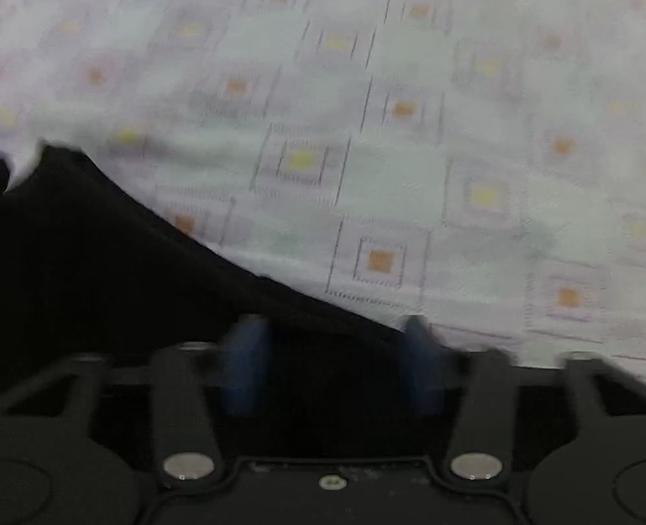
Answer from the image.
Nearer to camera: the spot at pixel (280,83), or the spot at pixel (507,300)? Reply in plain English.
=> Looks like the spot at pixel (507,300).
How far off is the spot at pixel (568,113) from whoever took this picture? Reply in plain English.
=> Roughly 22.9 cm.
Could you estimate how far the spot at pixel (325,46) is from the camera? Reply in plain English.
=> I'd estimate 24.5 cm.
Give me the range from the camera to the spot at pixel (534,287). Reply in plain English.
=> Approximately 19.6 cm.
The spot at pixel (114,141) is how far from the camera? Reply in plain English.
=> Looks like 22.4 cm.
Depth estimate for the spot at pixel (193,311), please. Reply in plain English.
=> 16.6 cm or so.
